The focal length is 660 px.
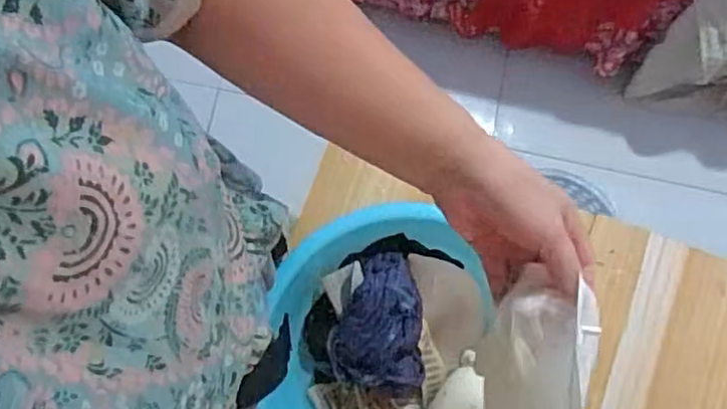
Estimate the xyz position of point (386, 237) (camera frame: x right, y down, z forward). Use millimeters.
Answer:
(26, 38, 769)

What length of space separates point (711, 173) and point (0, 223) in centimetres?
146.8

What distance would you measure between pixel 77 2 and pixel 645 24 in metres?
1.156

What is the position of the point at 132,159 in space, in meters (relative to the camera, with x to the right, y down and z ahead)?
(-0.102, -0.020, 0.291)

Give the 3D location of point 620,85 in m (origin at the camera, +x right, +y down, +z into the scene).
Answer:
(0.527, -0.243, 1.376)

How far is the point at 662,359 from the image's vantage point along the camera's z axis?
820 millimetres

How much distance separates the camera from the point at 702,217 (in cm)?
142.4

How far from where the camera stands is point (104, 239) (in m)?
0.276

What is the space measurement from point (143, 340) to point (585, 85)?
125.9cm

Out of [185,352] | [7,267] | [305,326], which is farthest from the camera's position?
[305,326]

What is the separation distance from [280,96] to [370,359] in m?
0.386

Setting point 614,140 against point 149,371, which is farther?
point 614,140

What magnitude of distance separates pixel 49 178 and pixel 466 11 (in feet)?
3.886

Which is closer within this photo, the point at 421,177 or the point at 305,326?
the point at 421,177

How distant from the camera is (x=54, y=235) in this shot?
25.8cm

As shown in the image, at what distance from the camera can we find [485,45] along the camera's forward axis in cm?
139.6

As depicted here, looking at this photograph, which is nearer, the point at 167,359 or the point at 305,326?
the point at 167,359

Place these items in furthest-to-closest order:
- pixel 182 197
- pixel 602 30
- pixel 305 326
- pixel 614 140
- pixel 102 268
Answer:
pixel 614 140 > pixel 602 30 > pixel 305 326 > pixel 182 197 > pixel 102 268

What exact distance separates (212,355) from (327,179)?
482 millimetres

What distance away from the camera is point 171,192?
310mm

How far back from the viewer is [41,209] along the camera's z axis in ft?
0.822

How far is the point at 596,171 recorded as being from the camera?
1438mm

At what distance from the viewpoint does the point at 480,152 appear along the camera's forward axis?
399 mm
